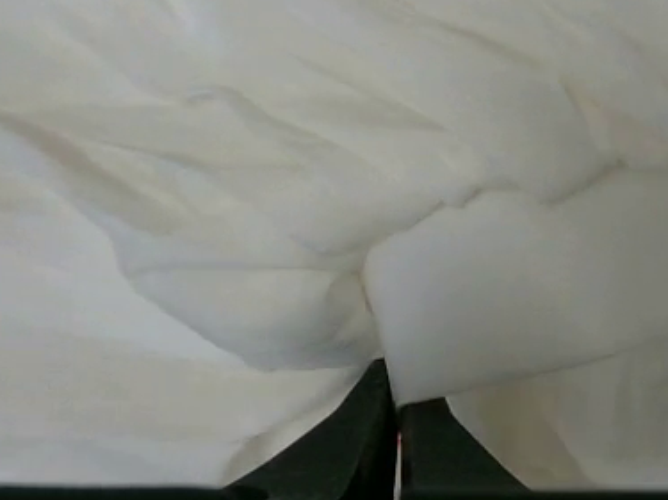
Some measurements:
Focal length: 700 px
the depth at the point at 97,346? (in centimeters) approx. 20.0 centimeters
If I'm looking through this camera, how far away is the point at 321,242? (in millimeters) approx. 167 millimeters
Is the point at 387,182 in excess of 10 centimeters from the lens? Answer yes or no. yes
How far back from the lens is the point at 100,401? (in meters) approx. 0.204 meters
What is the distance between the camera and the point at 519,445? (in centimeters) approx. 16.3 centimeters
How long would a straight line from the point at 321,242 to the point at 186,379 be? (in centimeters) approx. 5.8 centimeters
